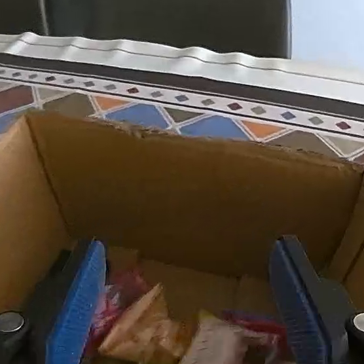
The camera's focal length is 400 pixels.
**Please report the distance between the lens and the open cardboard box at [208, 190]. In inches, please.**
10.1 inches

**From the viewpoint of this shot, is the spot at pixel [14, 246] under 5 inches away? Write 1 for yes and 0 for no.**
0

**The spot at pixel [323, 236] to the open cardboard box at [208, 190], how far, in inches?**
3.3 inches

**Between the spot at pixel [100, 199] and the spot at pixel [245, 66], which is nearer the lens?**
the spot at pixel [100, 199]

**Could you estimate how far the spot at pixel [143, 265] is from the camera, in inches?**
13.4 inches

**Can you see whether the spot at pixel [23, 263] or the spot at pixel [213, 56] is farther from the camera?**
the spot at pixel [213, 56]

**How far is the spot at pixel [323, 236] from where the picture was taken, in inches?**
10.1 inches

